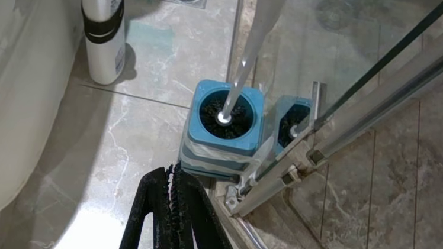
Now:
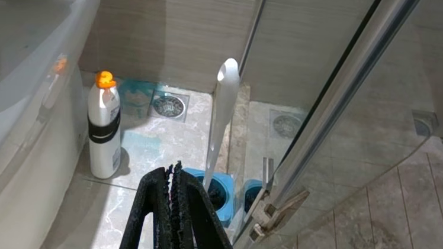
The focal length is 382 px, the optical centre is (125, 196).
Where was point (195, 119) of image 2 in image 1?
[217, 4]
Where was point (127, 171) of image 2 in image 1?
[132, 74]
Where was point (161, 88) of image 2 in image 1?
out of view
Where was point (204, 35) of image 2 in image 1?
out of view
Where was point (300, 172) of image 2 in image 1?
[373, 117]
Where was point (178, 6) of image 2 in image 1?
out of view
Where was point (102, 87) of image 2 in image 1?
out of view
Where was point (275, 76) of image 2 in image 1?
out of view
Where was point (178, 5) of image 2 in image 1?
out of view
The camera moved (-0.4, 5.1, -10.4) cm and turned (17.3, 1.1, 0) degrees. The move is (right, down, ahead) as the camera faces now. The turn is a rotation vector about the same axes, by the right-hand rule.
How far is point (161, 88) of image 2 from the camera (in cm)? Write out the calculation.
Match in image 1: out of view, so can't triangulate
Estimated depth ≈ 99.2 cm
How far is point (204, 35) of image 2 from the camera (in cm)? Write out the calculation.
Match in image 1: out of view, so can't triangulate
Estimated depth ≈ 86.9 cm
